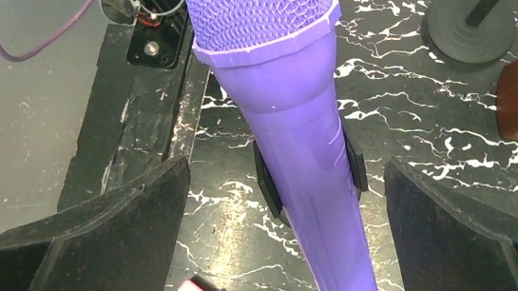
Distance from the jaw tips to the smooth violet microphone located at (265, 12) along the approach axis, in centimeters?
0.7 centimeters
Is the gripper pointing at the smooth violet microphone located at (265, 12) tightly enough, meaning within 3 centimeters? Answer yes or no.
No
